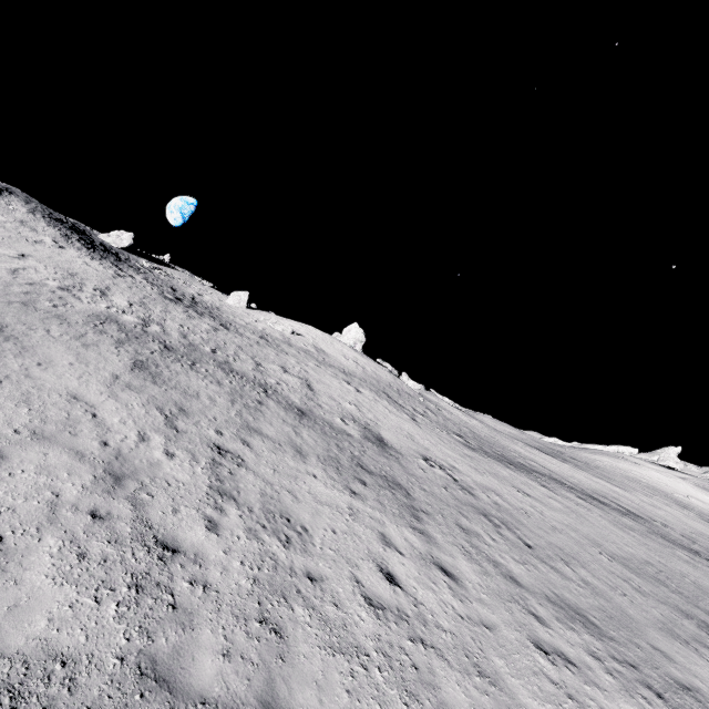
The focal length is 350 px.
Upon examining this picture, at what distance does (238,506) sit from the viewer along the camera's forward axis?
8227 mm

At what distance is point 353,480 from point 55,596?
834 centimetres

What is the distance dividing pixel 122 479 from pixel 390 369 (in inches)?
1371

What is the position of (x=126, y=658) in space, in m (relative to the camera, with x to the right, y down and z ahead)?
(-2.83, 3.79, 4.41)

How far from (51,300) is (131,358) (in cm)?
615

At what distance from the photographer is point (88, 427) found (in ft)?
28.5

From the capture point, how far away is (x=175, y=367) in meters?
15.2

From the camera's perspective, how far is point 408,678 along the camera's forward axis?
5.80 meters

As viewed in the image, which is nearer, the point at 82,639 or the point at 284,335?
the point at 82,639

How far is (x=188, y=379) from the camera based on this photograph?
1453 centimetres

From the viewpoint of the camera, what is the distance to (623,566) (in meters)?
14.5

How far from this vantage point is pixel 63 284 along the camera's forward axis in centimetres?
1972

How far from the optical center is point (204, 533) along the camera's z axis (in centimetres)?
700

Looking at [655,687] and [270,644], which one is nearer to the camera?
[270,644]

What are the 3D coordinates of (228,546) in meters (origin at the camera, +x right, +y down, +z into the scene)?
(-2.46, 3.76, 6.93)

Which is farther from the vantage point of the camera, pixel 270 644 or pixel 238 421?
pixel 238 421

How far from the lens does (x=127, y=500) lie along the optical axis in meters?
6.98

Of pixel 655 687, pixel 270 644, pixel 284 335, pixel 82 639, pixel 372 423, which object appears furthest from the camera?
pixel 284 335

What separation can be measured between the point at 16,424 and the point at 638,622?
685 inches

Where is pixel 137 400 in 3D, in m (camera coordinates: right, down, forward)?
(-6.74, 1.43, 11.04)

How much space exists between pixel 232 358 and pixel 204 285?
34231 mm

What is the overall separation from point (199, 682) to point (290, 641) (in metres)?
1.48

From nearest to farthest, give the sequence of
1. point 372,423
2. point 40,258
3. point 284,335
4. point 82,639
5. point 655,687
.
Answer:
point 82,639, point 655,687, point 372,423, point 40,258, point 284,335
